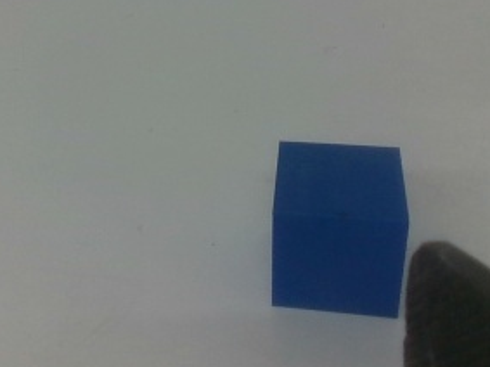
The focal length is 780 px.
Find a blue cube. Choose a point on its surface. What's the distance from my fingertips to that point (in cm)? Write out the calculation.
Where the fingertips would meet: pixel (176, 313), depth ≈ 11.9 cm
Blue cube: pixel (338, 227), depth ≈ 30.2 cm
Ahead = object depth − fingertip depth = 30.2 − 11.9 = 18.3 cm
Right of the fingertips ≈ 6.8 cm
Down from the fingertips ≈ 1.5 cm
Total distance = √(ahead² + right² + down²) = √(18.3² + 6.8² + 1.5²) = 19.6 cm
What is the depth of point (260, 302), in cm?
33.8
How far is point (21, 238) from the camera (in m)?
0.388
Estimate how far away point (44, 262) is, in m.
0.372
